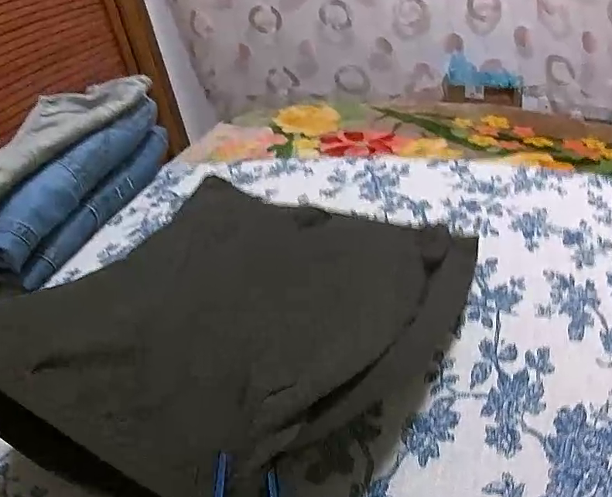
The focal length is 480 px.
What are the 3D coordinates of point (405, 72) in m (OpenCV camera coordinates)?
(0.440, -0.781, 1.981)

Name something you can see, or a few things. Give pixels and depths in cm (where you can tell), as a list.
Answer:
- jeans [63, 205]: 38.8 cm
- gathered pants [218, 313]
- bedspread [597, 437]: 17.6 cm

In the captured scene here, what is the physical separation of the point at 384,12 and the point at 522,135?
98.6cm

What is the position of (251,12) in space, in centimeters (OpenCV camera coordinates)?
(-21.2, -109.0, 200.3)

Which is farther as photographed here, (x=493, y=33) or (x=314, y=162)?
(x=493, y=33)

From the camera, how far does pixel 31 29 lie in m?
0.938

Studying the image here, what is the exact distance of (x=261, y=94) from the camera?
2.248m

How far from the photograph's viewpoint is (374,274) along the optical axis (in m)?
0.216

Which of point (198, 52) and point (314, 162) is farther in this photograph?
point (198, 52)

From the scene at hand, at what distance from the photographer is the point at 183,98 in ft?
7.747

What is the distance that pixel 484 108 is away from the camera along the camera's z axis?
1406mm

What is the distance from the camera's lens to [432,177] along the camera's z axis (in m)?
0.400

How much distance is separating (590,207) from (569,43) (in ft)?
5.802

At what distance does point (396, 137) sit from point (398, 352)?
46.35 inches

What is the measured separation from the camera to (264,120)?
1541 mm

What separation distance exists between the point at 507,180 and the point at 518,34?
1732 millimetres

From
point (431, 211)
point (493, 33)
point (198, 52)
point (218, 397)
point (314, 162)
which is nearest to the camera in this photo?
point (218, 397)

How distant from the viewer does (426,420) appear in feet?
0.668
